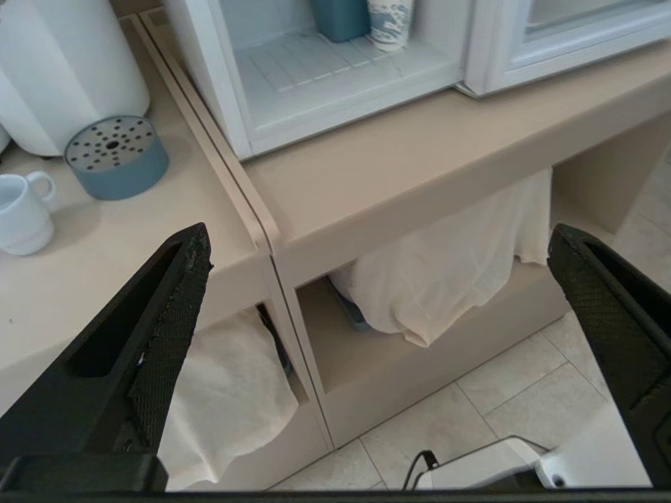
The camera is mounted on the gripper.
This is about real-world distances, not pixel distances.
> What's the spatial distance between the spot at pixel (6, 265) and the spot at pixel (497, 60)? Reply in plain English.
Somewhere around 68 cm.
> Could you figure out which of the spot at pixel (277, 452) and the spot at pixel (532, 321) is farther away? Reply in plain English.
That would be the spot at pixel (532, 321).
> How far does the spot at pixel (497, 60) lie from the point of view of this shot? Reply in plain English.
Its depth is about 62 cm.
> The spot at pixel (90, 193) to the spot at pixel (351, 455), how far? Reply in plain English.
My estimate is 95 cm.
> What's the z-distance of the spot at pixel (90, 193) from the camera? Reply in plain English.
About 62 cm.
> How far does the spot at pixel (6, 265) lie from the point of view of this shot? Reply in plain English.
The camera is 55 cm from the spot at pixel (6, 265).
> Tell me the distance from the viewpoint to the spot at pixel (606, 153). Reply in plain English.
104 cm or so.
